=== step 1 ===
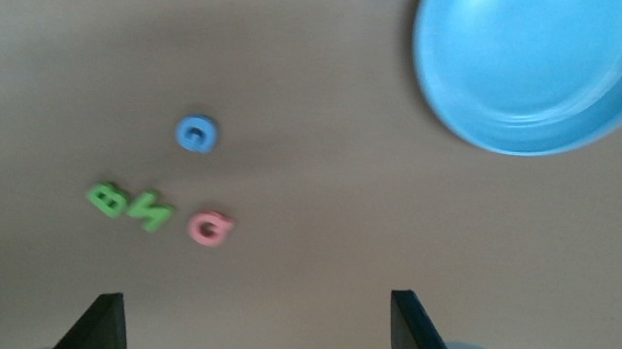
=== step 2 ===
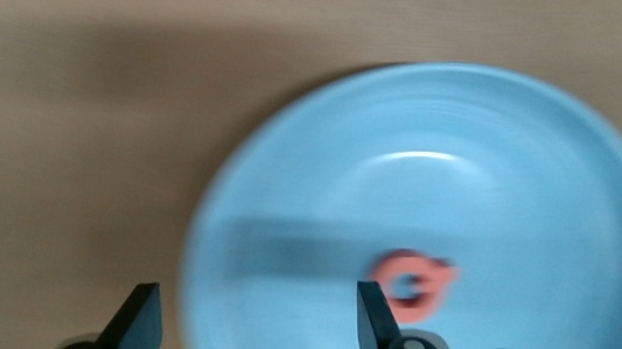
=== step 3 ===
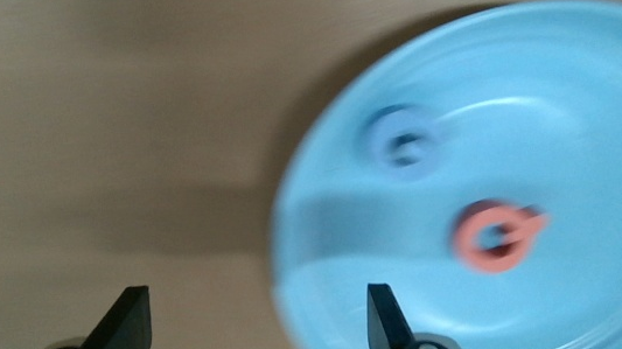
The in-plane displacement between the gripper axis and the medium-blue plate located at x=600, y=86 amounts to 13.4 centimetres to the right and 7.7 centimetres up.
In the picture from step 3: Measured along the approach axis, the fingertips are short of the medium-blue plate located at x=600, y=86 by 2.0 centimetres.
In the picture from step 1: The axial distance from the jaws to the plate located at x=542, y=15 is 20.5 centimetres.
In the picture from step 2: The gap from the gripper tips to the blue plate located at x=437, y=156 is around 9.5 centimetres.
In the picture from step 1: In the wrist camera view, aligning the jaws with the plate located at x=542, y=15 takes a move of 21.4 centimetres to the right and 13.1 centimetres up.
